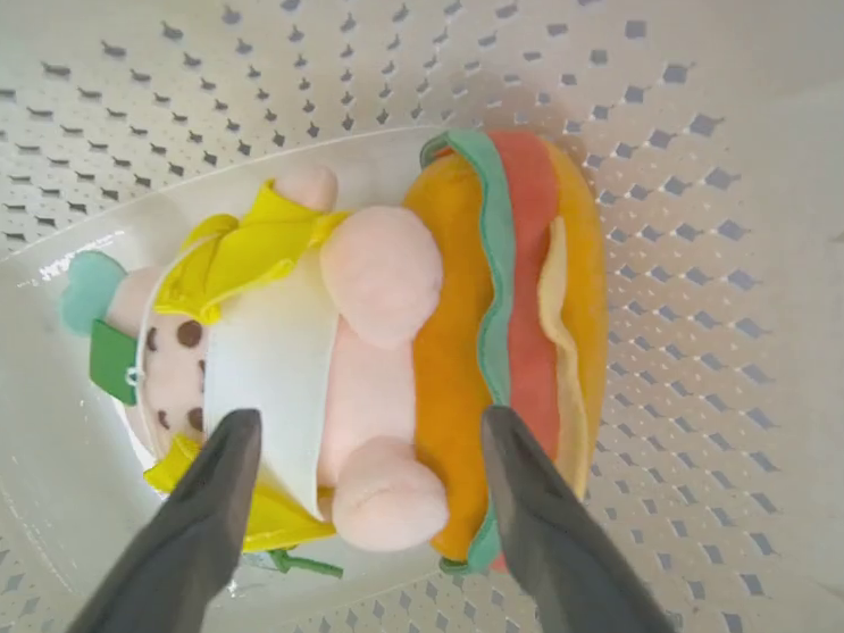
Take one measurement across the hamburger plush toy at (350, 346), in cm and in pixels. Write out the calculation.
True size ≈ 12.3 cm
Opposite edges: (305, 170), (402, 547)
Size in the image = √((402 - 305)² + (547 - 170)²) = 389 px
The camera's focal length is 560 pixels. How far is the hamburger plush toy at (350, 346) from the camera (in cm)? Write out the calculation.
Distance = focal length × true size / size in the image = 560 × 12.3 / 389 = 17.7 cm
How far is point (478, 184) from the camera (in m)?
0.164
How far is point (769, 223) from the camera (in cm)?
12.2
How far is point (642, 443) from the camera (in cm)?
20.5
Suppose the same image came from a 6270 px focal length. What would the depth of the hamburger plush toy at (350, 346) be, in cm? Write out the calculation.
Distance = focal length × true size / size in the image = 6270 × 12.3 / 389 = 198.3 cm
